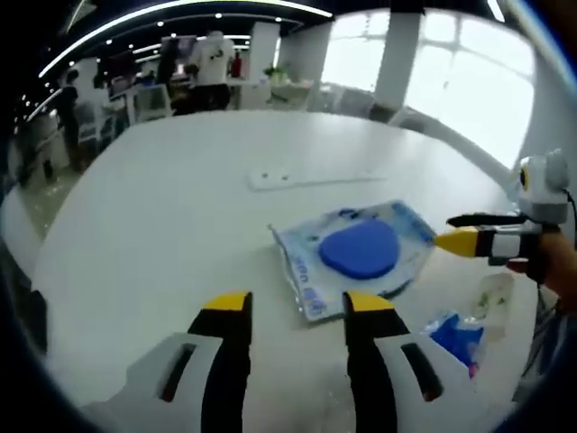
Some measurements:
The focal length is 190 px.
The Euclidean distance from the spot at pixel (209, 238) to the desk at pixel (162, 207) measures 9.8 cm.
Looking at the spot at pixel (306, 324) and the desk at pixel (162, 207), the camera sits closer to the spot at pixel (306, 324).
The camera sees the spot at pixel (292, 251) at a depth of 18.7 cm.
